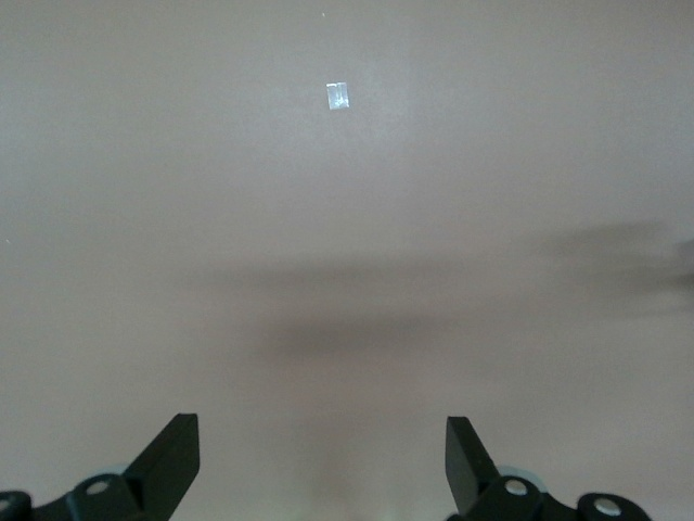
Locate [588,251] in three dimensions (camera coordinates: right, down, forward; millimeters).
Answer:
(318, -19, 558)

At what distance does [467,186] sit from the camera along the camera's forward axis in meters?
0.54

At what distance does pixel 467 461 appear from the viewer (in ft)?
0.39

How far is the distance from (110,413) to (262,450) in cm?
22.9

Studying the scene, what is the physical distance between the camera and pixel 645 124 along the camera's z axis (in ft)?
1.72

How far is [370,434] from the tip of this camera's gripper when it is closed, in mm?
489

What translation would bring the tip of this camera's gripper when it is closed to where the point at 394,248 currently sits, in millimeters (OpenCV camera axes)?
(68, -85, 393)

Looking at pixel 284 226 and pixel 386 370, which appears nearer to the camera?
pixel 284 226

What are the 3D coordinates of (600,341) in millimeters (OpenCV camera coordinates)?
(350, 107, 584)

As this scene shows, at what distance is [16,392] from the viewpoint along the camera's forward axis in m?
0.60

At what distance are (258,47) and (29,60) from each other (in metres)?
0.28

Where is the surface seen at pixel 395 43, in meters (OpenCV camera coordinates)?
(0.054, -0.267, 0.504)

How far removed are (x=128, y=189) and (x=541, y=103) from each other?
1.756 ft

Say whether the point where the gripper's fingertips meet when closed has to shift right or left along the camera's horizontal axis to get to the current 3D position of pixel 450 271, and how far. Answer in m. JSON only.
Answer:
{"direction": "right", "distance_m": 0.145}

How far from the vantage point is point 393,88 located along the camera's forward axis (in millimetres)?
515

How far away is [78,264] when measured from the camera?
22.09 inches

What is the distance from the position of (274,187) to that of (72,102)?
10.63 inches

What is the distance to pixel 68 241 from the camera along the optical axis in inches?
21.84

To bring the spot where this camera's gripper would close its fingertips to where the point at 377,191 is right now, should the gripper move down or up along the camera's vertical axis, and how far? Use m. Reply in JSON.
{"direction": "up", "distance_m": 0.157}

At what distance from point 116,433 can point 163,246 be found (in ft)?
0.97

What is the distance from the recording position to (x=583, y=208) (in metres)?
0.55

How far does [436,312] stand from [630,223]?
0.28m

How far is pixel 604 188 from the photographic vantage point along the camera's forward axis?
541 mm

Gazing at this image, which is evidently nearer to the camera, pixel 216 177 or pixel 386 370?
pixel 216 177

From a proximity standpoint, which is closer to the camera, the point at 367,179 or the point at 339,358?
the point at 367,179
